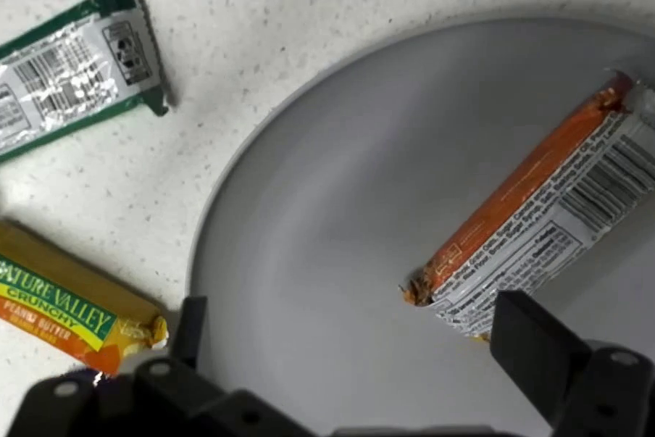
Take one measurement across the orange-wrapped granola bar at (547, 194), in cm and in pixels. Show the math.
True size ≈ 4.1 cm
Opposite edges: (519, 165), (594, 244)
Apparent size = √((594 - 519)² + (244 - 165)²) = 109 px
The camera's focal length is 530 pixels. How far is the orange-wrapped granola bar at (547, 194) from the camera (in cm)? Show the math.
Depth = focal length · true size / apparent size = 530 · 4.1 / 109 = 19.9 cm
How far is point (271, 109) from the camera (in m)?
0.227
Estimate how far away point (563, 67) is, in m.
0.197
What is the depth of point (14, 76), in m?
0.210
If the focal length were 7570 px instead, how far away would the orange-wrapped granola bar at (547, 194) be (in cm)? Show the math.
Depth = focal length · true size / apparent size = 7570 · 4.1 / 109 = 284.7 cm
